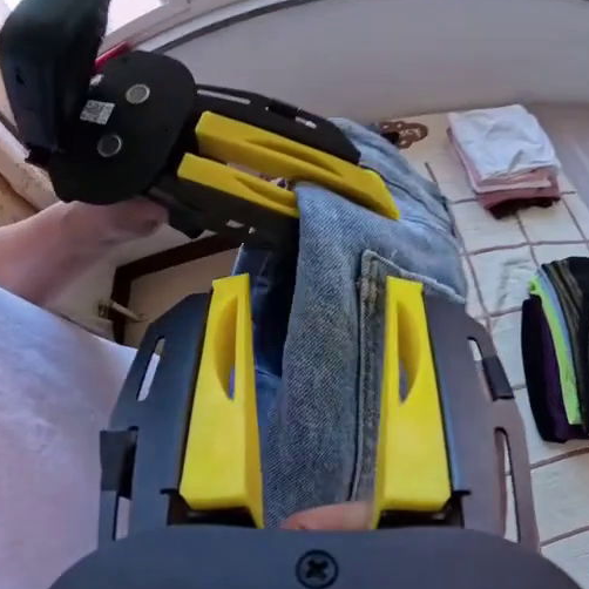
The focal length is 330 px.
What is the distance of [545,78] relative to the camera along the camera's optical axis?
83.8 cm

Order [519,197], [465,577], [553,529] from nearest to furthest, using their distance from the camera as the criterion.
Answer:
[465,577] < [553,529] < [519,197]

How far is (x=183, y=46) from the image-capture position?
81.0 cm

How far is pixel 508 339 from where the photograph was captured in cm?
64.4

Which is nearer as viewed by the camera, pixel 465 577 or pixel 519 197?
pixel 465 577

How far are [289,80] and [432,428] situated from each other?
1.128 m

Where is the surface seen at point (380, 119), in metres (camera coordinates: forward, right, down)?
(1.056, 0.294, -0.629)

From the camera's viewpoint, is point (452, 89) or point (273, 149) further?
point (452, 89)

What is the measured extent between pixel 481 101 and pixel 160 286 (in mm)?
1826

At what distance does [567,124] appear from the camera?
2.847ft

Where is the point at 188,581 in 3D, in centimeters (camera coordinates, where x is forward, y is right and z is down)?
(3.8, -1.8, 4.5)

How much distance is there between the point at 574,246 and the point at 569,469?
1.913 ft

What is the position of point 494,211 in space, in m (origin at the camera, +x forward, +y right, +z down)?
(0.797, 0.552, -0.242)

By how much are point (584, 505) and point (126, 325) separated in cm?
206.6

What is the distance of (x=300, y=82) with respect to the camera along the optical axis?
94.2 cm

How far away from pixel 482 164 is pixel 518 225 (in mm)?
194

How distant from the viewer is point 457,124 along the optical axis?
0.821 m

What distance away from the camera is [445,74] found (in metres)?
0.895

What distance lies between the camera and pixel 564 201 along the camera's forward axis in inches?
29.60

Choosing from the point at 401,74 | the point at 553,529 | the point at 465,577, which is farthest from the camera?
the point at 401,74

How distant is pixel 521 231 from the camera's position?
752 millimetres

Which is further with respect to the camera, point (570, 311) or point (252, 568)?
point (570, 311)

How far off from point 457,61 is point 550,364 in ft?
3.190
